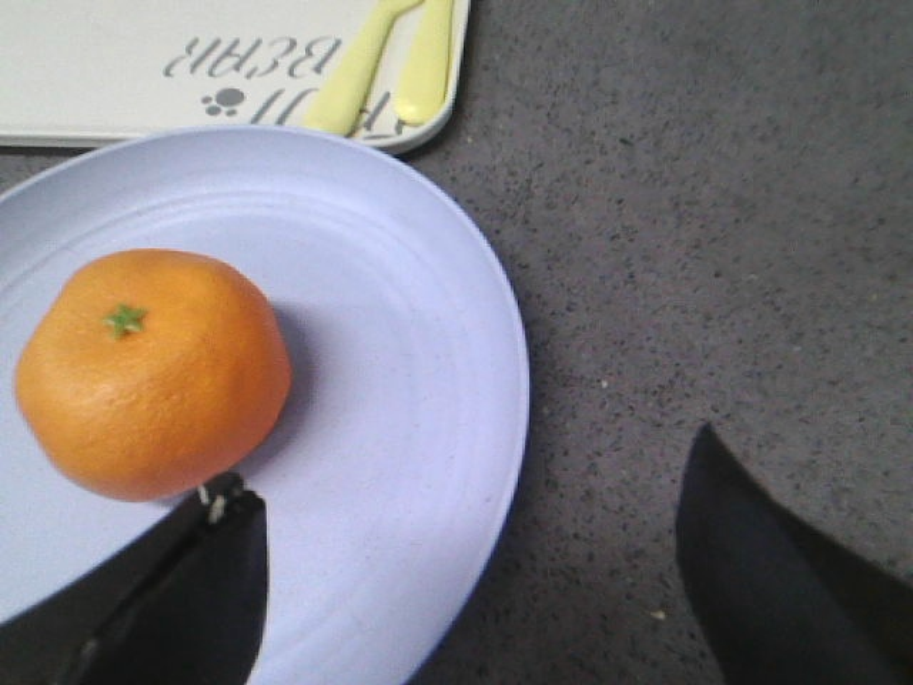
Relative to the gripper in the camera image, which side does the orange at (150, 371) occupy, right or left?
left
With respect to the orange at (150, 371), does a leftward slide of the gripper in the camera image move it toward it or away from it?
toward it
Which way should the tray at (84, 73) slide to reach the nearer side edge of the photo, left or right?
left
